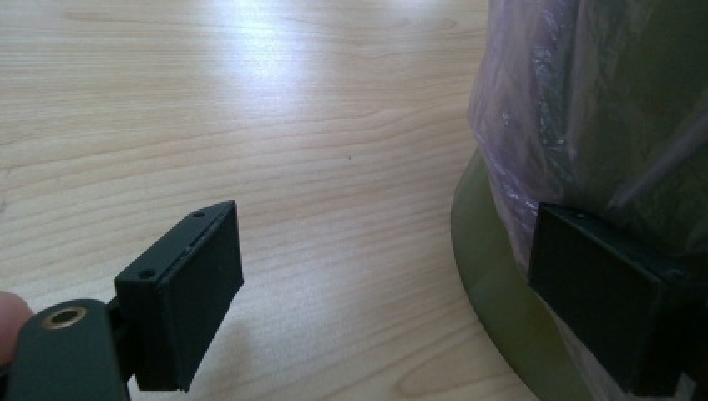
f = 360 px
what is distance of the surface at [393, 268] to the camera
Around 0.149 m.
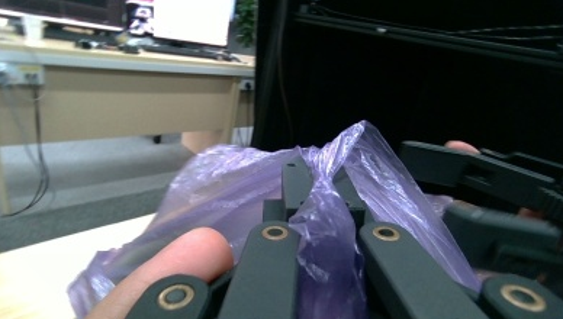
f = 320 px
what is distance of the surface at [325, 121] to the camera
Around 1.486 m.
